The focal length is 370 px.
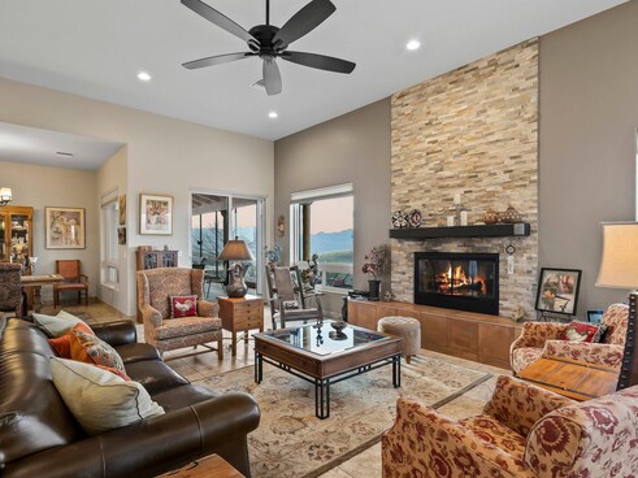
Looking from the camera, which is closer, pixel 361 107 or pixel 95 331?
pixel 95 331

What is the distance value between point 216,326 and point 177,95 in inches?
139

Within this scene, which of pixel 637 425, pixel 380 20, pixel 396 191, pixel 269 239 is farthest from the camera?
pixel 269 239

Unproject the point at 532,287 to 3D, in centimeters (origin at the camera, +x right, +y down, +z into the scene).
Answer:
(241, 55, 410)

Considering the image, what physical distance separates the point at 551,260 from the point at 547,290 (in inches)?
13.0

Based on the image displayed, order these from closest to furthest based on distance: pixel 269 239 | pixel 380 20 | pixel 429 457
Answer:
pixel 429 457 < pixel 380 20 < pixel 269 239

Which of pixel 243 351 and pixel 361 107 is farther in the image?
pixel 361 107

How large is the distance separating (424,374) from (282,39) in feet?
10.8

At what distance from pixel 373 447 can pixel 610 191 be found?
10.9 feet

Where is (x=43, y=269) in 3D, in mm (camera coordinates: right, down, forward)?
(-5953, 658, 7964)

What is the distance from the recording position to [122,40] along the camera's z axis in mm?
3939

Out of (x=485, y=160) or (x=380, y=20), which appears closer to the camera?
(x=380, y=20)

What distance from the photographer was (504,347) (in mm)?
3837

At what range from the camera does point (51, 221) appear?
799 cm

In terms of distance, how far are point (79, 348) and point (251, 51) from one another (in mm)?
2702

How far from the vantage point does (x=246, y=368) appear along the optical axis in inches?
151

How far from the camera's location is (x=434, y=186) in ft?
16.4

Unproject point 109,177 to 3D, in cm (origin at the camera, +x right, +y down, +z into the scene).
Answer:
(-402, -119, 705)

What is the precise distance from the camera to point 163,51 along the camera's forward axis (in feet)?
13.7

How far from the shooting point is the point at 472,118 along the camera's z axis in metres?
4.57

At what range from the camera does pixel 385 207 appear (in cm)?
567

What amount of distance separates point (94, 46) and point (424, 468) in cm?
494

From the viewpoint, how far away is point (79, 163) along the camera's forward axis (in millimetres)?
7543
